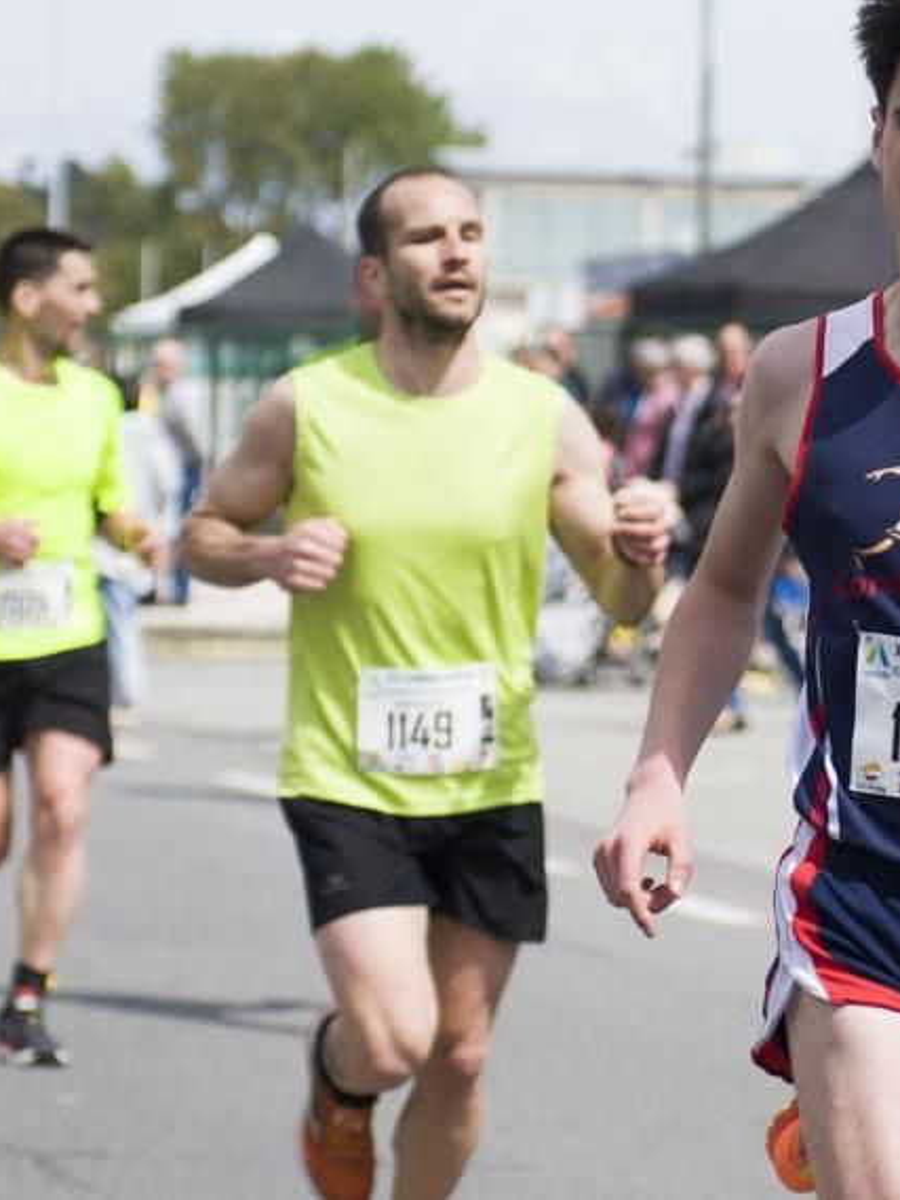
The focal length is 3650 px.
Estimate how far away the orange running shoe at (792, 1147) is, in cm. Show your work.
Edges: (784, 1105), (802, 1194)
Physical size across the line of sight ≈ 10.6 cm
Size in pixels = √((802 - 784)² + (1194 - 1105)²) = 91 px
Depth = focal length × physical size / size in pixels = 3650 × 10.6 / 91 = 425.2 cm
